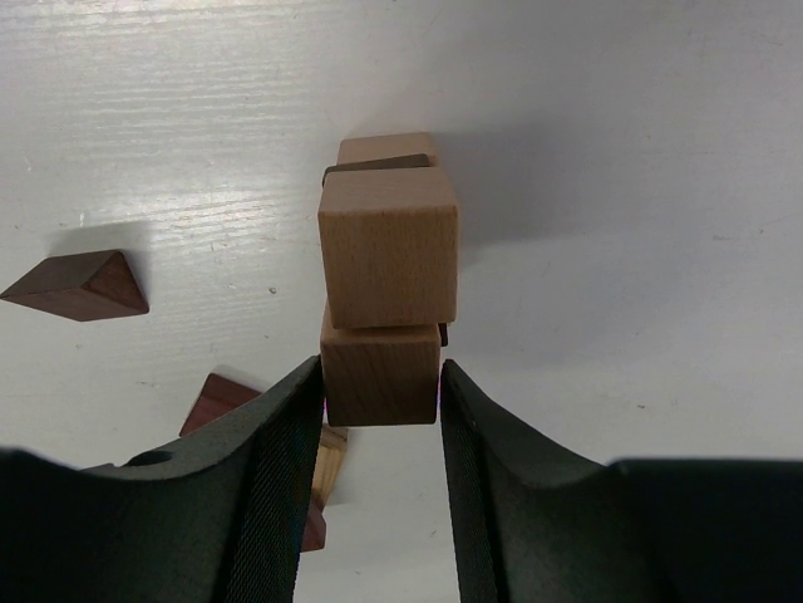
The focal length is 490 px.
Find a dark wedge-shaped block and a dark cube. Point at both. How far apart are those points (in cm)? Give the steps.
Dark wedge-shaped block: pixel (82, 287), depth ~ 16.0 cm
Dark cube: pixel (220, 402), depth ~ 20.7 cm
Gap in the image plane ~ 5.5 cm
Depth gap = 20.7 - 16.0 = 4.7 cm
Distance = sqrt(gap in the image plane**2 + depth gap**2) = sqrt(5.5**2 + 4.7**2) = 7.2 cm
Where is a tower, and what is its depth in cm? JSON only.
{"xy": [388, 245], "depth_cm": 10.6}
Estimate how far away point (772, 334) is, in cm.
21.7
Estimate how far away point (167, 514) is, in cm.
5.2
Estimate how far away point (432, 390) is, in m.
0.127
